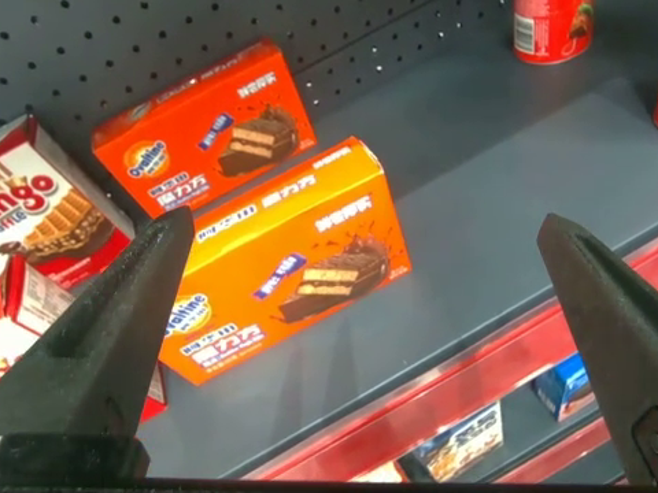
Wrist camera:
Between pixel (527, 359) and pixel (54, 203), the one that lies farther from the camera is pixel (54, 203).
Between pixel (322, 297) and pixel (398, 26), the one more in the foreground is pixel (322, 297).
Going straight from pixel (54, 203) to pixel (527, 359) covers 37.4 centimetres.
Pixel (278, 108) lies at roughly 40.6 centimetres from the camera.
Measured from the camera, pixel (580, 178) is 32.9 centimetres away.
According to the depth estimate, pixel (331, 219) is 25.5 centimetres from the camera.
